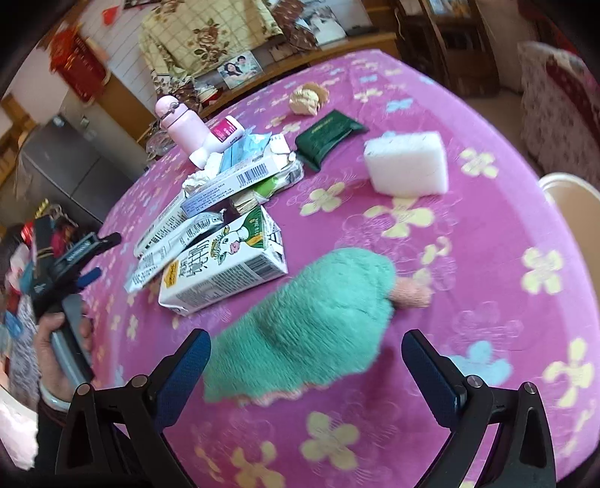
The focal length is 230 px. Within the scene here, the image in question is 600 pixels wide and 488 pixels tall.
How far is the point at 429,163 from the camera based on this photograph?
0.421 feet

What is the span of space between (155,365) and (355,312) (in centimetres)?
23.4

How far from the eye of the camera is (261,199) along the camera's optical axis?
0.694 feet

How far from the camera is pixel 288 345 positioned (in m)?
0.10

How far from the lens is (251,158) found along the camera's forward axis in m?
0.21

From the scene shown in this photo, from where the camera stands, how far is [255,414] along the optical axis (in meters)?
0.13

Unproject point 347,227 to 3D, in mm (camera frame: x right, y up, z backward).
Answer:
(34, 30, -173)

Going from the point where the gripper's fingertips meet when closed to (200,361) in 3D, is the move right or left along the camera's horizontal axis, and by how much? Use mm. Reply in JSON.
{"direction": "left", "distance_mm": 50}

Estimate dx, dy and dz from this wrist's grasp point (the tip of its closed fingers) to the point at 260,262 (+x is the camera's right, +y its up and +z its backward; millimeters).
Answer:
(-29, 39, -27)

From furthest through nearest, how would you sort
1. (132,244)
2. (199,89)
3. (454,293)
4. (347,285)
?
(199,89) → (132,244) → (454,293) → (347,285)

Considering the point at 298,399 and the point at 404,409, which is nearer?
the point at 404,409

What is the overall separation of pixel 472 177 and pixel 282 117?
1.073ft

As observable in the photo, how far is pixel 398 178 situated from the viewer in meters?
0.15

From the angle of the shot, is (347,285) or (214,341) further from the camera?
(214,341)

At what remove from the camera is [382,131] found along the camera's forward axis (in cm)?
21.2

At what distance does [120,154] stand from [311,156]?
2.44 m

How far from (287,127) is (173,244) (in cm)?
24.5

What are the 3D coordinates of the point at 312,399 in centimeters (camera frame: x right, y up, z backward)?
(0.6, -8.1, -12.5)

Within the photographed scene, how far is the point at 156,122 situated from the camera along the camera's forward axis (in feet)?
3.95

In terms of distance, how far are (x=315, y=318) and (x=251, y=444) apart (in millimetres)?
117

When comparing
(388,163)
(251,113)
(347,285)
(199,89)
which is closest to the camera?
(347,285)

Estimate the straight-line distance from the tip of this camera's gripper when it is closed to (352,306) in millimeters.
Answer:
46

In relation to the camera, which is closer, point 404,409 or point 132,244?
point 404,409

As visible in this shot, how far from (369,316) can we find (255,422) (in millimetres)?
111

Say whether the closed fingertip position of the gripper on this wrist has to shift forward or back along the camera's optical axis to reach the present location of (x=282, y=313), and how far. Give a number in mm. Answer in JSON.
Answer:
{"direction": "back", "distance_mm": 35}

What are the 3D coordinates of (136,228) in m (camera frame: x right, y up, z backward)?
(-0.399, 0.094, -0.447)

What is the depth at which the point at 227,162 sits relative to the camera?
0.28 m
